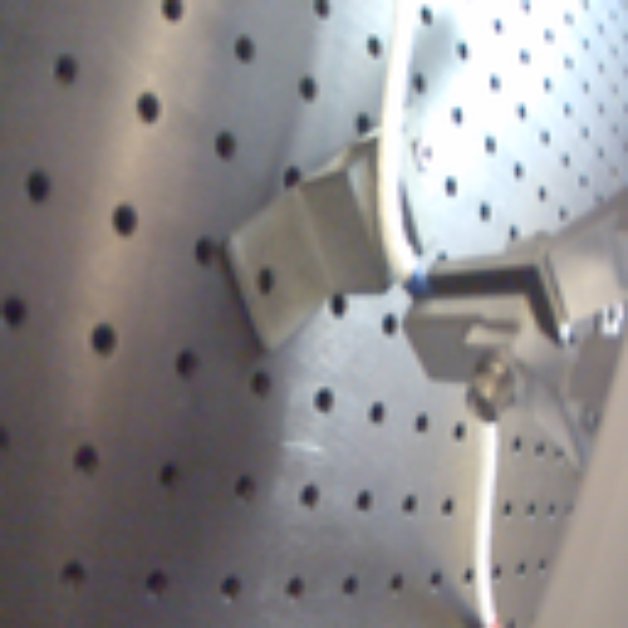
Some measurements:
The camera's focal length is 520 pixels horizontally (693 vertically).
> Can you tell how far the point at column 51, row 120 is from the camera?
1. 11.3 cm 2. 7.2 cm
1. 11.3 cm
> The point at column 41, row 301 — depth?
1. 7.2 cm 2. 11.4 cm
2. 11.4 cm
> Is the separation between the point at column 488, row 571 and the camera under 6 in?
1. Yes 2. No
2. No
